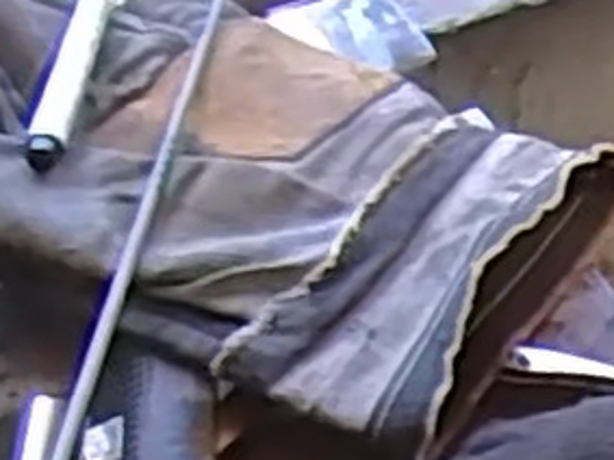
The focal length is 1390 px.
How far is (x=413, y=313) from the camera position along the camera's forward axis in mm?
400

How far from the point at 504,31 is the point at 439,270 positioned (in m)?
0.905

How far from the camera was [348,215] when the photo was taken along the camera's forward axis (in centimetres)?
42.6

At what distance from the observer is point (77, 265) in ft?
1.340

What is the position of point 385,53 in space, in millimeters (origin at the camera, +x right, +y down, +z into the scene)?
(29, -66, 518)

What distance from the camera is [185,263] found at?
0.408m

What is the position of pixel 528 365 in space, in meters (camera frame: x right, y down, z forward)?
(0.065, 0.040, 0.408)

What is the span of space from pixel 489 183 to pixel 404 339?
0.075 m

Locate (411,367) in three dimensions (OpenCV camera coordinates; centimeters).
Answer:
(2.9, 3.8, 38.2)

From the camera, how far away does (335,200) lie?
43.1 centimetres

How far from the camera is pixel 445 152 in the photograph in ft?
1.487

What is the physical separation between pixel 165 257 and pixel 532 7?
3.037 feet

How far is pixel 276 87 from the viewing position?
0.473 m

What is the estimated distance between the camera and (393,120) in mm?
461

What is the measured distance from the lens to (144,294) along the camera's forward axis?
40.9cm

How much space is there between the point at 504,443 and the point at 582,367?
0.251 feet

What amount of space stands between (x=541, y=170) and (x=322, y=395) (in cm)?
12.0

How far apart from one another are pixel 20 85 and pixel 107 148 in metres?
0.044
